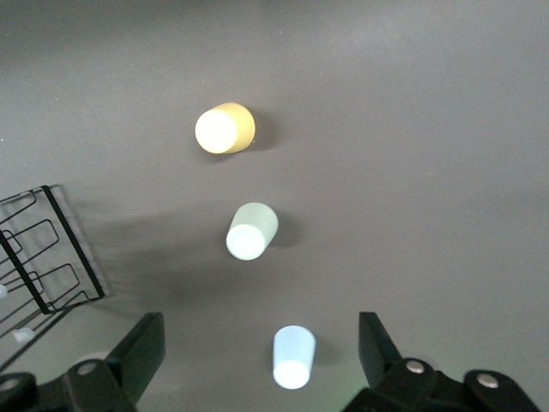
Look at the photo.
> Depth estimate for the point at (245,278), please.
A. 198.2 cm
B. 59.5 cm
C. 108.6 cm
B
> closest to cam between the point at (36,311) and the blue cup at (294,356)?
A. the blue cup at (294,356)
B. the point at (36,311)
A
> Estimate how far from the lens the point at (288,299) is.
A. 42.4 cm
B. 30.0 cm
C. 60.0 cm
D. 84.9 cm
C
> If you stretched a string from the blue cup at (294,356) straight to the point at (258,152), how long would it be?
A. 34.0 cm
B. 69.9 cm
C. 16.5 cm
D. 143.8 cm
A
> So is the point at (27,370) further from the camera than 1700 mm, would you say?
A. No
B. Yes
A
